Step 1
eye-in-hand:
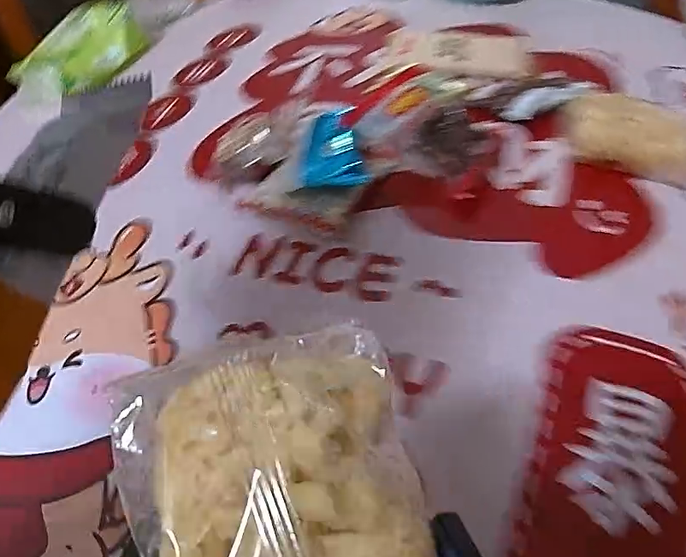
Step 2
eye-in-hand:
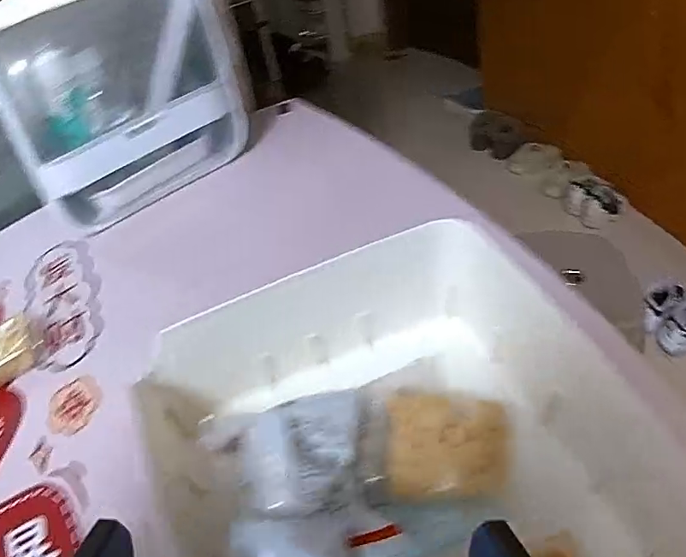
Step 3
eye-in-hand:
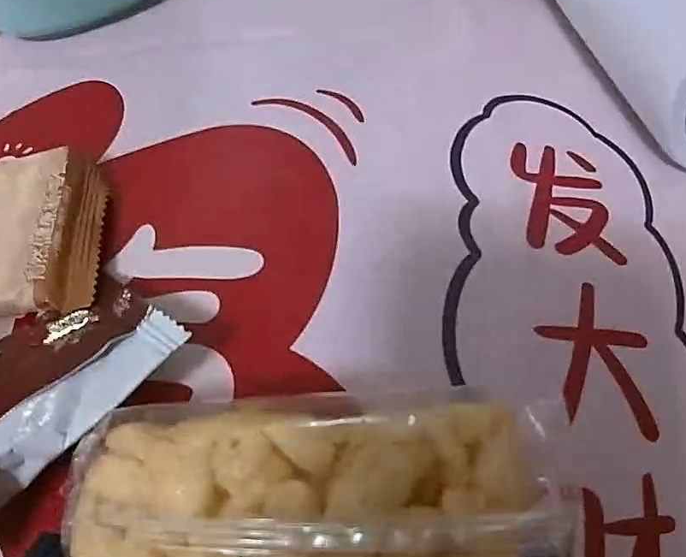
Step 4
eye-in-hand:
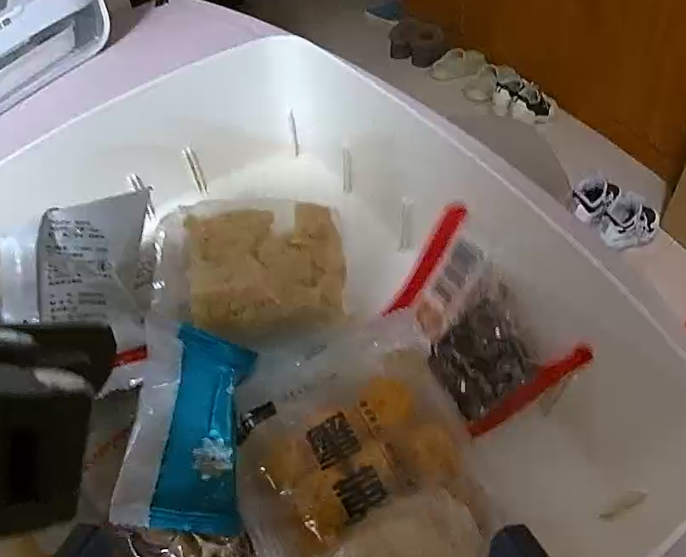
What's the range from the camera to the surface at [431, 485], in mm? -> 171mm.
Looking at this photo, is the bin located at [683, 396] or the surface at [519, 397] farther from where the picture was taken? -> The surface at [519, 397].
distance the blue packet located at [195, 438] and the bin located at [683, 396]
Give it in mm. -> 168mm.
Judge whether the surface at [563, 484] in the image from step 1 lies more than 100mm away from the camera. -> Yes.
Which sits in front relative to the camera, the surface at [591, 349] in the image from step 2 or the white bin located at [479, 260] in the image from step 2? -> The surface at [591, 349] in the image from step 2.
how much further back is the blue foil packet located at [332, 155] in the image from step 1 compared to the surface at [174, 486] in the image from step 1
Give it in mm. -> 206mm.
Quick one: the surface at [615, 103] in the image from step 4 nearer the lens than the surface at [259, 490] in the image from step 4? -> No.
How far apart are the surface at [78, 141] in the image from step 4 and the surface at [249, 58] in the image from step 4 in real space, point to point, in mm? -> 111mm.
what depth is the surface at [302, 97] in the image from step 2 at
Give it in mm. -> 2609mm.
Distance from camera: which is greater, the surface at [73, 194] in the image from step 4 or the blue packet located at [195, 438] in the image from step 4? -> The surface at [73, 194] in the image from step 4.
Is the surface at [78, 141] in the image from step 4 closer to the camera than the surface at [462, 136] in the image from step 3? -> No.
